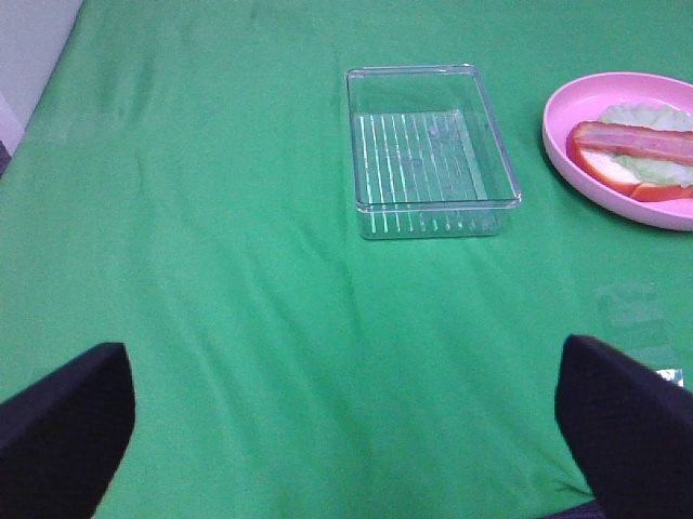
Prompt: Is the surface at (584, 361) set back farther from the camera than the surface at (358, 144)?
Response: No.

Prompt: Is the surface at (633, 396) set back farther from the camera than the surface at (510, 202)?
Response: No.

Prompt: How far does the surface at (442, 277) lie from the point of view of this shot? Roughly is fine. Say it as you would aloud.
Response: Forty-four centimetres.

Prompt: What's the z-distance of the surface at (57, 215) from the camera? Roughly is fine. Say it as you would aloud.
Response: Forty-eight centimetres.

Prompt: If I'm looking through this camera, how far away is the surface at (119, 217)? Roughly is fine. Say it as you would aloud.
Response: Forty-seven centimetres.

